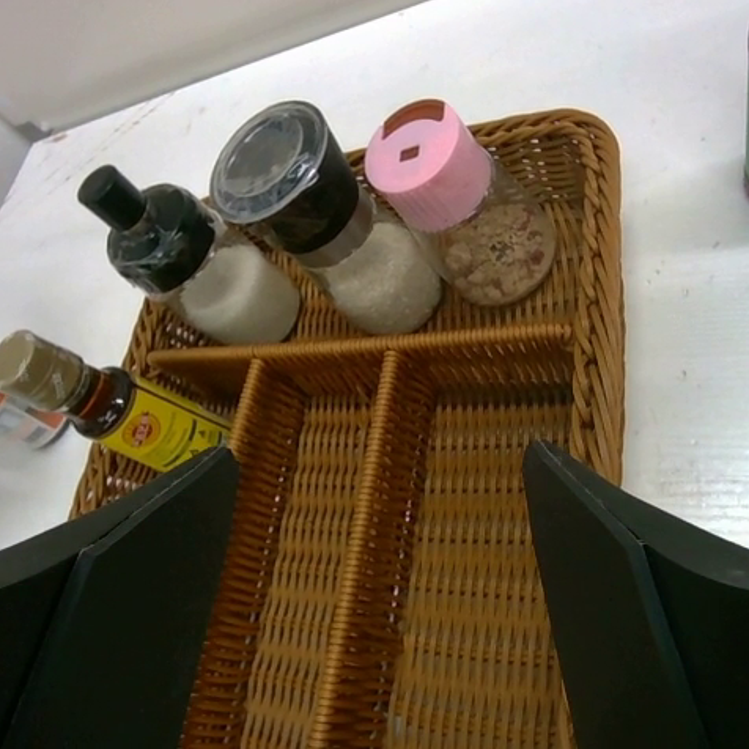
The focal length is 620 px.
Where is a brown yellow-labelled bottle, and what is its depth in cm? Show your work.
Pixel: (150, 425)
Endpoints: (90, 438), (122, 369)
Apparent span = √((122 - 90)² + (438 - 369)²) = 76 px
Real span ≈ 3.5 cm
Depth = focal length × real span / apparent span = 620 × 3.5 / 76 = 28.6 cm
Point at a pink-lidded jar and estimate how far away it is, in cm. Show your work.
Pixel: (488, 236)
Endpoints: (422, 238), (501, 167)
Apparent span = √((501 - 422)² + (238 - 167)²) = 106 px
Real span ≈ 4.9 cm
Depth = focal length × real span / apparent span = 620 × 4.9 / 106 = 28.7 cm
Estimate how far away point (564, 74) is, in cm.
40.4
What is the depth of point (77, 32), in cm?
63.7
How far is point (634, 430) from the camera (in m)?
0.289
